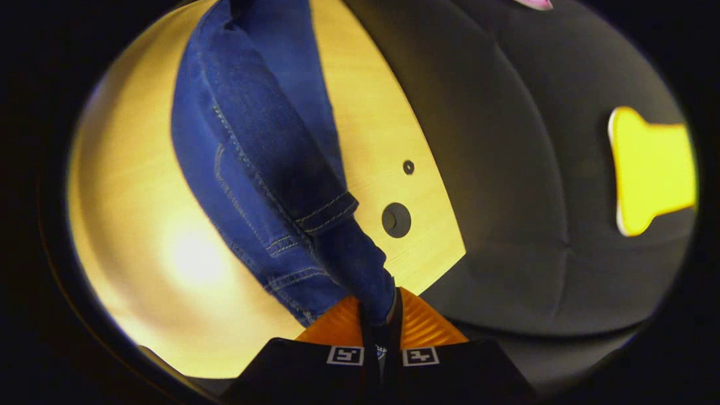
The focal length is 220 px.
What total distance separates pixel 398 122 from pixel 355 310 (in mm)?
307

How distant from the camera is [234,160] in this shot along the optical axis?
0.152 metres

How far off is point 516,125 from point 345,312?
249 millimetres

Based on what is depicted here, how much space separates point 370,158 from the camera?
28.6 cm

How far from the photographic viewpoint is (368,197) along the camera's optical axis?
0.279 metres

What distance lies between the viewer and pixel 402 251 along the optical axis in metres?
0.296

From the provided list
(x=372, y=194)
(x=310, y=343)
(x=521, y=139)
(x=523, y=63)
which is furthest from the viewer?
(x=372, y=194)

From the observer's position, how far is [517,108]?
152mm

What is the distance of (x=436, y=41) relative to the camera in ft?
0.608

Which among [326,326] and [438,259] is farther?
[438,259]

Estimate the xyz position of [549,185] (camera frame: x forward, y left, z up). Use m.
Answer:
(0.160, -0.203, 0.019)

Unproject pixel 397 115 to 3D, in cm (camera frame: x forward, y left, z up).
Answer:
(31.9, -6.1, 16.4)

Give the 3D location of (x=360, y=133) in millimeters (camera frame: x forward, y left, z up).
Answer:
(283, 0, 110)

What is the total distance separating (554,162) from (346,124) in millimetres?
264

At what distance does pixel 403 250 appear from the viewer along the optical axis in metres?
0.298

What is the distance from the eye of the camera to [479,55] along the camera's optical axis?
0.486 ft

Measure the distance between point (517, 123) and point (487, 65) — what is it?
0.265 ft

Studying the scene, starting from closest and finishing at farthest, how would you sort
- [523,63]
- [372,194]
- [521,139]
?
[523,63]
[521,139]
[372,194]

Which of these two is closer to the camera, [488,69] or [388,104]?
[488,69]

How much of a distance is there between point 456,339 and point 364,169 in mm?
245

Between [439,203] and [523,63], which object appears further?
[439,203]

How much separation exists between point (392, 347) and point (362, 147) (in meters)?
0.263

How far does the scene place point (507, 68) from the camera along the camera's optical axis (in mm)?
131
